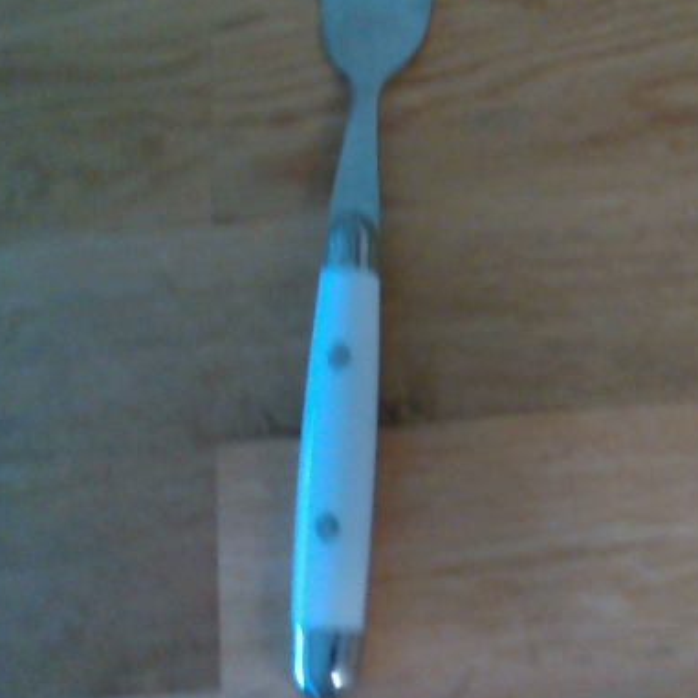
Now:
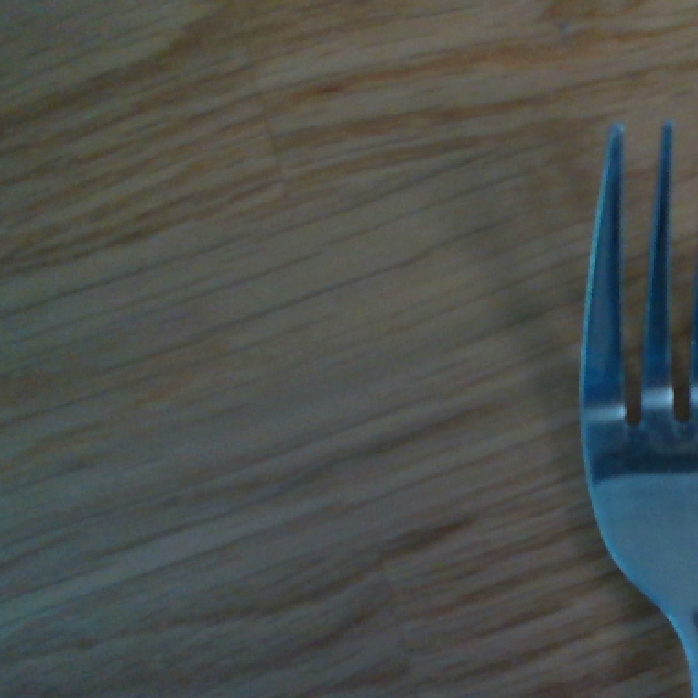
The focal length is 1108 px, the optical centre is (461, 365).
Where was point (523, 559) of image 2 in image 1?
[286, 42]
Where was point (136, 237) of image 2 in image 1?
out of view
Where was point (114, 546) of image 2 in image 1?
[73, 4]
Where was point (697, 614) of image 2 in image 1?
[364, 80]
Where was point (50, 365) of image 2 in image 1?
out of view
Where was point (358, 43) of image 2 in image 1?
out of view
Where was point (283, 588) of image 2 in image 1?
[155, 38]
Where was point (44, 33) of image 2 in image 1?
out of view
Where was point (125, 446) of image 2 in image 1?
out of view
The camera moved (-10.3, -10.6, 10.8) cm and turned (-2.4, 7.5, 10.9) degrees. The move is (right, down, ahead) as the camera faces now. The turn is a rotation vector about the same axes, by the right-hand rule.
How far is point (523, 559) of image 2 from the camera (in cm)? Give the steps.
In image 1: (286, 42)
Lens distortion: small
Without the rotation = (286, 42) rotated by (2.4, -7.5, -10.9) degrees = (65, 34)
Parallax in y = 34 - 559 = -525 px
Pixels from centre = 34 - 365 = -331 px
Depth = (focal length * move down - pixels from centre * move ahead) / parallax = (1108 * (-10.6) - (-331) * 10.8) / (-525) = (-11744.8 - (-3574.8)) / (-525) = -8170 / (-525) = 15.6 cm
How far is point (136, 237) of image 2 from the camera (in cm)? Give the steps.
In image 1: out of view, so can't triangulate
Depth ~ 16.4 cm
